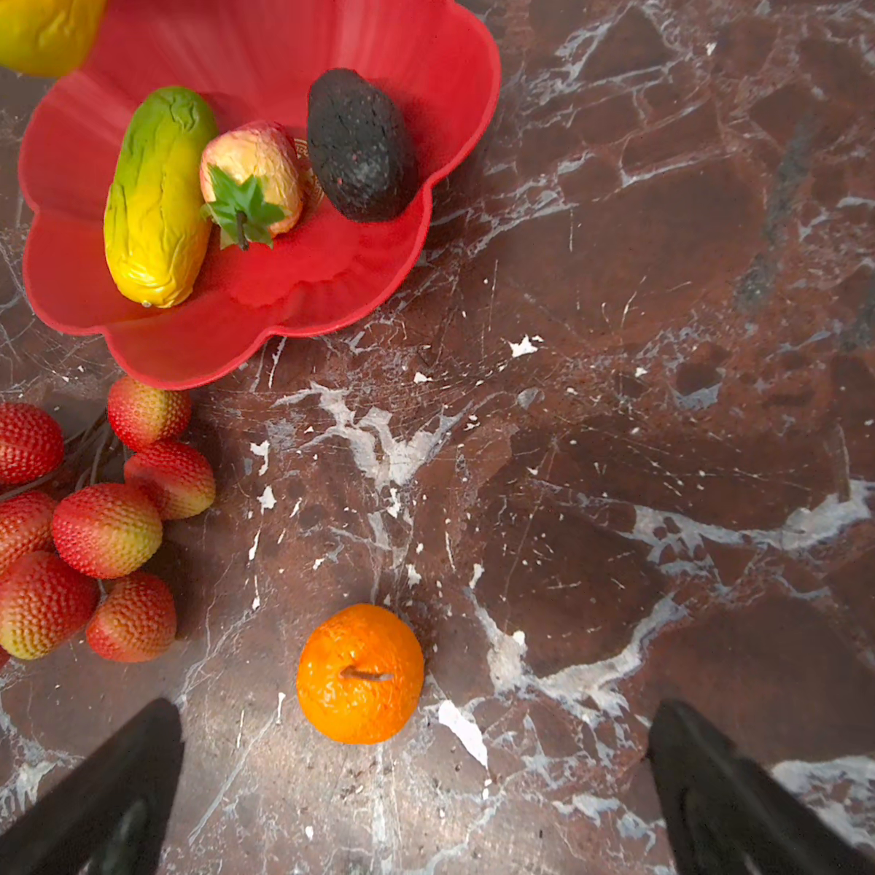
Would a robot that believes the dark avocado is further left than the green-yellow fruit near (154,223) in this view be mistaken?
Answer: Yes
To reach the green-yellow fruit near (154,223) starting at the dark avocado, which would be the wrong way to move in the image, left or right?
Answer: Right
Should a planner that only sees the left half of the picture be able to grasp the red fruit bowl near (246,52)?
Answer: Yes
